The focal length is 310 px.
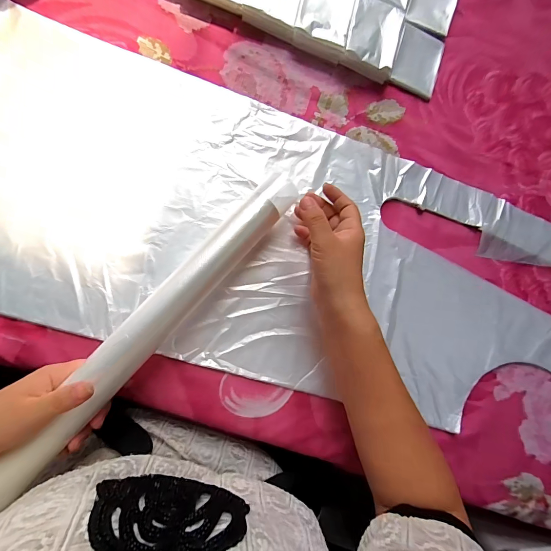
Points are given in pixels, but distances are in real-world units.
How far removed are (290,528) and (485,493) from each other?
0.278 meters

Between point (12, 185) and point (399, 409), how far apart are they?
1.414ft

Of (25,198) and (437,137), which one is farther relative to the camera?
(437,137)

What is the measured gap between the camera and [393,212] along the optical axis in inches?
15.24

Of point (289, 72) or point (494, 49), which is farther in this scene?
point (494, 49)

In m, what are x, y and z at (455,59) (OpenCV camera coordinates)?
(0.241, -0.288, 0.414)

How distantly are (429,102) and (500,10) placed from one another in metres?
0.189

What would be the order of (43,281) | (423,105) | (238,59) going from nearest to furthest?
(43,281), (238,59), (423,105)

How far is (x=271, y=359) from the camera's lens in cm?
34.6

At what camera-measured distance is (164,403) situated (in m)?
0.327

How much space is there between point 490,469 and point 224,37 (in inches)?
23.89

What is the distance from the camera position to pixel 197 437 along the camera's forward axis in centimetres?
35.7

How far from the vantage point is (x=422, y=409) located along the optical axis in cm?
36.9

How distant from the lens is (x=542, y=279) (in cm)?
41.6

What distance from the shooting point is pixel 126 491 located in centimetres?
21.2

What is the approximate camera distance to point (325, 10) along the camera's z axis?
359mm

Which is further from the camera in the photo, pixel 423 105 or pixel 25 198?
pixel 423 105

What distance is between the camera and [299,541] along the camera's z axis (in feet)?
0.815

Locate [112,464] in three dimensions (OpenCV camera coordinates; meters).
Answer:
(-0.128, 0.149, 0.245)

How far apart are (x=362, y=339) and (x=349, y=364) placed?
2.6 cm

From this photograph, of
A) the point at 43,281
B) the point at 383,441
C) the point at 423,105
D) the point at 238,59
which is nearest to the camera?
the point at 383,441

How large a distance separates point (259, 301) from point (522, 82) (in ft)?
1.558

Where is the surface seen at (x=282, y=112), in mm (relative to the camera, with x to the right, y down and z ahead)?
(8, -192, 366)
